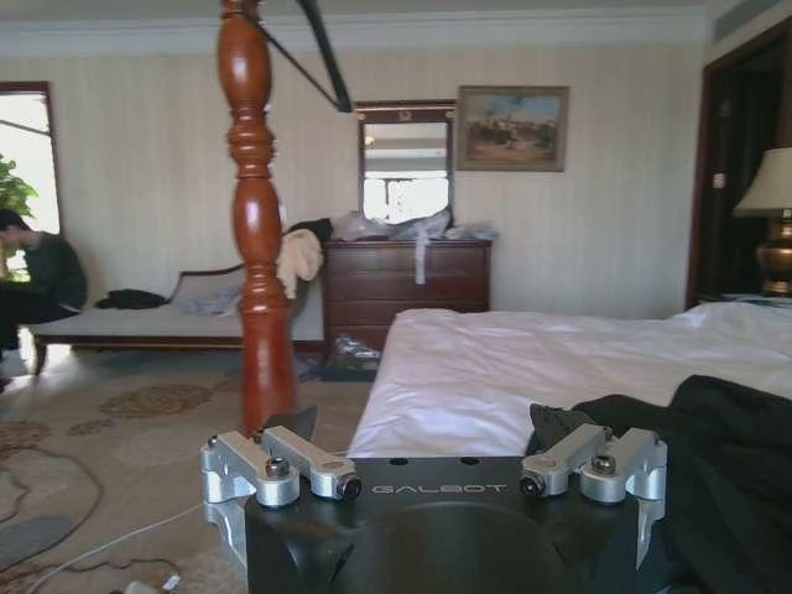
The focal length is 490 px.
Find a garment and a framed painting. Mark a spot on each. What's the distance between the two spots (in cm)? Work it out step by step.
Garment: at (301, 259), depth: about 308.2 cm
Framed painting: at (510, 126), depth: about 365.6 cm
Gap in the image plane: about 179.6 cm
Depth gap = 365.6 - 308.2 = 57.4 cm
Straight-line distance = sqrt(gap in the image plane^2 + depth gap^2) = sqrt(179.6^2 + 57.4^2) = 188.5 cm
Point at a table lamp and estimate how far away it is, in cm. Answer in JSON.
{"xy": [769, 198], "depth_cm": 235.6}
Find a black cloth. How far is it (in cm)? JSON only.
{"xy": [125, 297], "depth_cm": 376.5}
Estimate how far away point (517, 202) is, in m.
3.74
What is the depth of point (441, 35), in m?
3.60
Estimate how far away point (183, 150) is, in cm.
379.6
